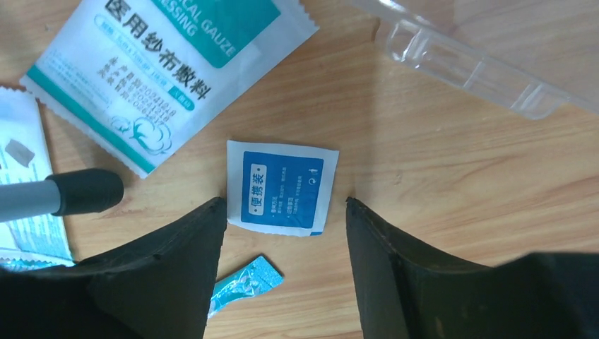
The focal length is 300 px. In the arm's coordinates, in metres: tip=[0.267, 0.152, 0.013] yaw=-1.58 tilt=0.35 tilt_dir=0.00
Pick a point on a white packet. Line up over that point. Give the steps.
White packet: at (148, 63)
Spot straight below the gripper: (284, 204)
Gap right in the image ~ -0.050 m
Gap up in the image ~ 0.068 m
Image right, in the arm's axes = (cos(yaw), sin(yaw)) = (cos(-1.58), sin(-1.58)) = (-0.009, -1.000)
Image up, in the arm's axes = (-sin(yaw), cos(yaw)) = (1.000, -0.009)
Move = gap right * image right + gap up * image up = -0.050 * (-0.009, -1.000) + 0.068 * (1.000, -0.009) = (0.068, 0.049) m
Target = tip + move = (0.267, 0.152) + (0.068, 0.049) = (0.335, 0.201) m
Length of the move = sqrt(0.068**2 + 0.049**2) = 0.084 m
Lined up to begin with (within 0.02 m)? 0.084 >= 0.02, so no
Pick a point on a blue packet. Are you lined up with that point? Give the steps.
Blue packet: at (256, 278)
Spot straight below the gripper: (284, 204)
Gap right in the image ~ -0.018 m
Gap up in the image ~ -0.051 m
Image right, in the arm's axes = (cos(yaw), sin(yaw)) = (cos(-1.58), sin(-1.58)) = (-0.009, -1.000)
Image up, in the arm's axes = (-sin(yaw), cos(yaw)) = (1.000, -0.009)
Move = gap right * image right + gap up * image up = -0.018 * (-0.009, -1.000) + (-0.051) * (1.000, -0.009) = (-0.051, 0.018) m
Target = tip + move = (0.267, 0.152) + (-0.051, 0.018) = (0.216, 0.170) m
Length of the move = sqrt((-0.051)**2 + 0.018**2) = 0.054 m
Lined up (within 0.02 m)? 0.054 >= 0.02, so no
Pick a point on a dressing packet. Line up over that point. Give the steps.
Dressing packet: at (34, 245)
Spot straight below the gripper: (284, 204)
Gap right in the image ~ -0.138 m
Gap up in the image ~ -0.027 m
Image right, in the arm's axes = (cos(yaw), sin(yaw)) = (cos(-1.58), sin(-1.58)) = (-0.009, -1.000)
Image up, in the arm's axes = (-sin(yaw), cos(yaw)) = (1.000, -0.009)
Move = gap right * image right + gap up * image up = -0.138 * (-0.009, -1.000) + (-0.027) * (1.000, -0.009) = (-0.026, 0.138) m
Target = tip + move = (0.267, 0.152) + (-0.026, 0.138) = (0.241, 0.290) m
Length of the move = sqrt((-0.026)**2 + 0.138**2) = 0.140 m
Lined up to begin with (within 0.02 m)? 0.140 >= 0.02, so no
